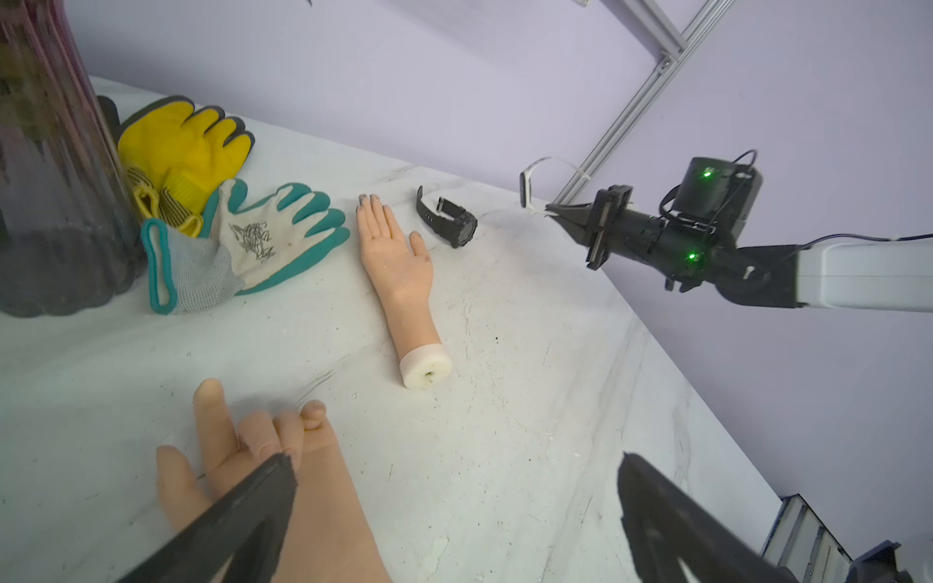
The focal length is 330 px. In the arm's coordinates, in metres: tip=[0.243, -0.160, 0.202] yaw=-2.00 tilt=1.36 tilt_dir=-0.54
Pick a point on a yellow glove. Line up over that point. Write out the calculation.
Yellow glove: pixel (182, 148)
Where the gripper would land: (337, 575)
Error right in the picture ≈ -0.248 m
Error up in the picture ≈ 0.308 m
Picture right, in the arm's axes = (cos(yaw), sin(yaw)) = (cos(-2.00), sin(-2.00)) = (-0.416, -0.909)
Picture up, in the arm's axes = (-sin(yaw), cos(yaw)) = (0.909, -0.416)
Move = error right × picture right + error up × picture up = -0.248 × (-0.416, -0.909) + 0.308 × (0.909, -0.416) = (0.383, 0.097) m
Target = tip + move = (0.243, -0.160) + (0.383, 0.097) = (0.626, -0.063) m
Length of the move = √(0.383² + 0.097²) = 0.395 m
Lined up to begin with (within 0.02 m)? 0.395 ≥ 0.02, so no
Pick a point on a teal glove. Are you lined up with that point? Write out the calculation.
Teal glove: pixel (257, 244)
Where the gripper would land: (337, 575)
Error right in the picture ≈ -0.138 m
Error up in the picture ≈ 0.228 m
Picture right, in the arm's axes = (cos(yaw), sin(yaw)) = (cos(-2.00), sin(-2.00)) = (-0.416, -0.909)
Picture up, in the arm's axes = (-sin(yaw), cos(yaw)) = (0.909, -0.416)
Move = error right × picture right + error up × picture up = -0.138 × (-0.416, -0.909) + 0.228 × (0.909, -0.416) = (0.265, 0.031) m
Target = tip + move = (0.243, -0.160) + (0.265, 0.031) = (0.508, -0.129) m
Length of the move = √(0.265² + 0.031²) = 0.267 m
Lined up (within 0.02 m)? 0.267 ≥ 0.02, so no
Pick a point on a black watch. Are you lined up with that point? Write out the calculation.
Black watch: pixel (458, 229)
Where the gripper would land: (337, 575)
Error right in the picture ≈ 0.070 m
Error up in the picture ≈ 0.382 m
Picture right, in the arm's axes = (cos(yaw), sin(yaw)) = (cos(-2.00), sin(-2.00)) = (-0.416, -0.909)
Picture up, in the arm's axes = (-sin(yaw), cos(yaw)) = (0.909, -0.416)
Move = error right × picture right + error up × picture up = 0.070 × (-0.416, -0.909) + 0.382 × (0.909, -0.416) = (0.318, -0.223) m
Target = tip + move = (0.243, -0.160) + (0.318, -0.223) = (0.561, -0.383) m
Length of the move = √(0.318² + (-0.223)²) = 0.388 m
Lined up (within 0.02 m)? 0.388 ≥ 0.02, so no
